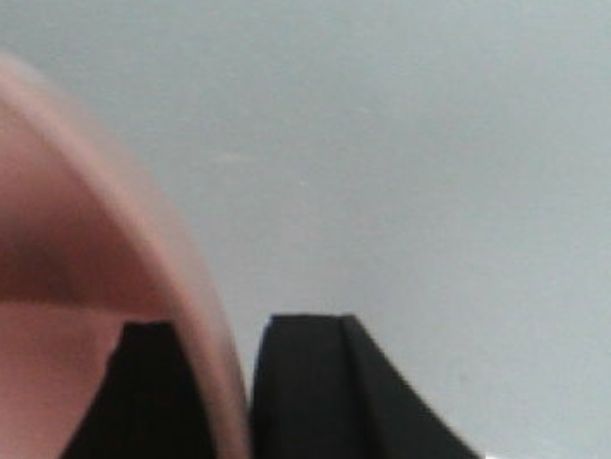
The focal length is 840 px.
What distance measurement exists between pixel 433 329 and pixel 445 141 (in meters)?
0.057

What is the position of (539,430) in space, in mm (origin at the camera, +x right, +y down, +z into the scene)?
(67, 58, 259)

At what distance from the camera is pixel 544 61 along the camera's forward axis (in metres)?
0.260

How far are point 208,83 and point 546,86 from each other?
10.3cm

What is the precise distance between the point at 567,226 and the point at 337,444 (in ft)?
0.572

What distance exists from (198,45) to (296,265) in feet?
0.248

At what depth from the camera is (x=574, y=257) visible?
0.259 meters

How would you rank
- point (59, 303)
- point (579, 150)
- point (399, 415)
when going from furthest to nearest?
point (579, 150) > point (59, 303) > point (399, 415)

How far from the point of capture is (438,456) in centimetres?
9.5

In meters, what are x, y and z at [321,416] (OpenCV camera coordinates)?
(0.002, 0.023, 0.108)

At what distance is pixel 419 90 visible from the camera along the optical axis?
262 millimetres

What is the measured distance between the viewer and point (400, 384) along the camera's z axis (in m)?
0.109

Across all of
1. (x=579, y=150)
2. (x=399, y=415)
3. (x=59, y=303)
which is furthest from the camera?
(x=579, y=150)

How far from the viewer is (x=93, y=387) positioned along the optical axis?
0.584 feet

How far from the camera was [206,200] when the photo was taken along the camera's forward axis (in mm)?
261

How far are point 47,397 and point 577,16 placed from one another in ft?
0.618

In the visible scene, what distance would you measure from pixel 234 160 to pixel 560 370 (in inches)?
4.50

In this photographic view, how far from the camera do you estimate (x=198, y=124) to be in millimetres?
260

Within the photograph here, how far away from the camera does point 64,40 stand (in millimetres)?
264

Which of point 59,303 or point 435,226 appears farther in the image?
point 435,226

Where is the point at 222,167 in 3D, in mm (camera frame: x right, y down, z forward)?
(-26, -19, 261)

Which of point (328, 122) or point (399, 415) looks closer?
point (399, 415)

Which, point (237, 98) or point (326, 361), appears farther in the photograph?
point (237, 98)
